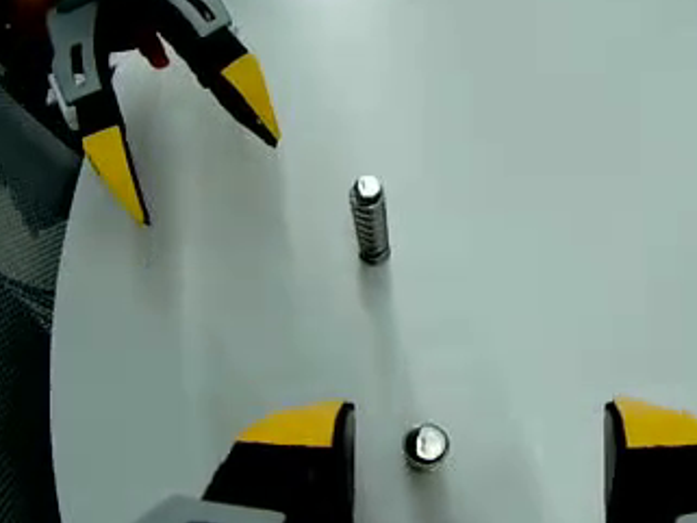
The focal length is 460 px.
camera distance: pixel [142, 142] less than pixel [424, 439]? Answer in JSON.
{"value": false}
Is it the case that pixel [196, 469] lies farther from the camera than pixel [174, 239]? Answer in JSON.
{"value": false}
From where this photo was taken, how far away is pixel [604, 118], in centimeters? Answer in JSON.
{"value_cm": 27.7}
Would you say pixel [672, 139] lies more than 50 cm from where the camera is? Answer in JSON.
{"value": false}
